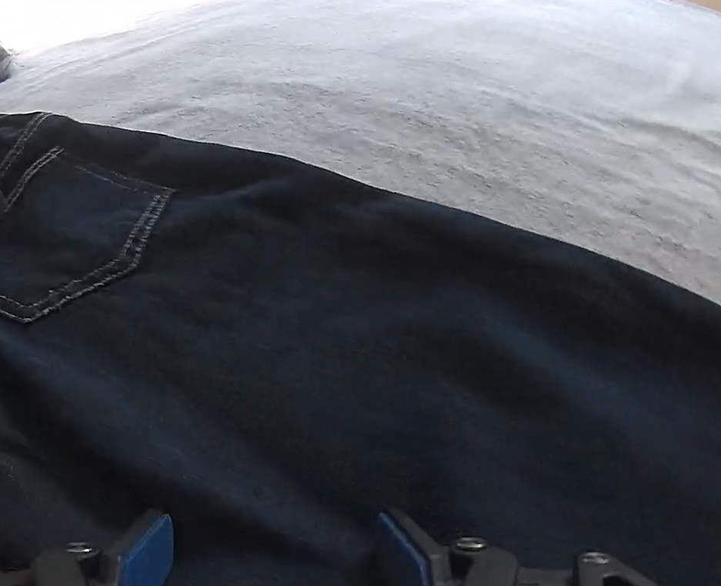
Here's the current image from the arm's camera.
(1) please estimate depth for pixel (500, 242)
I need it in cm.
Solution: 24.2 centimeters
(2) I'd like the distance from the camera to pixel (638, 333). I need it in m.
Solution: 0.208 meters
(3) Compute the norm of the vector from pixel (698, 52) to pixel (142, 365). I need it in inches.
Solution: 31.6 inches
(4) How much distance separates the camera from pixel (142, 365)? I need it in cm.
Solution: 20.5 centimeters
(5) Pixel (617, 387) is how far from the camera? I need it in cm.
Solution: 19.2 centimeters
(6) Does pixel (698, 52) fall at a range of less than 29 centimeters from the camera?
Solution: no
